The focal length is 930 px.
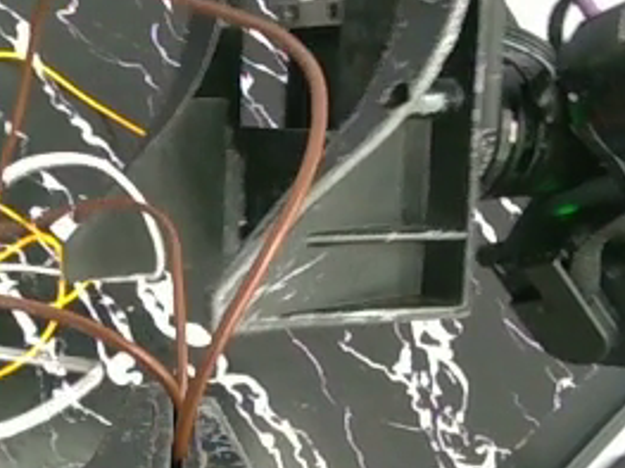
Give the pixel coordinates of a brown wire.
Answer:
[181, 383]

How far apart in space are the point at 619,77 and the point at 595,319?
0.312 feet

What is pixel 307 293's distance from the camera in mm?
256

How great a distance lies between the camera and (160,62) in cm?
54.9

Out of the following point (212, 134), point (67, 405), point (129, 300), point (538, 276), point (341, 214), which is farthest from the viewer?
point (129, 300)

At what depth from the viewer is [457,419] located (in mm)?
582

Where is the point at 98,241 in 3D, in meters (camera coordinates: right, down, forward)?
(-0.072, 0.003, 0.307)

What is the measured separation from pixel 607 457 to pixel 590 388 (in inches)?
1.87

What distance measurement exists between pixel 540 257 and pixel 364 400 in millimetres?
216

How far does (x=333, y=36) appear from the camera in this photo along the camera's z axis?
0.31 meters

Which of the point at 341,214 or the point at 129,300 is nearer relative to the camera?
the point at 341,214

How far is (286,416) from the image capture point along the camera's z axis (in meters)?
0.52

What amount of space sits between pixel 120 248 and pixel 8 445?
16.8 centimetres

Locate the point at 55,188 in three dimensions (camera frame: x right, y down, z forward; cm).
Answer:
(-13.7, -2.4, 48.4)

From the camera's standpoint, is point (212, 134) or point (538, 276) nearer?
point (212, 134)

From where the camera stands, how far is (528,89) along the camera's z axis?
0.34 metres

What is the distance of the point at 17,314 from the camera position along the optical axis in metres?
0.45

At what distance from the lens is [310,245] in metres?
0.25
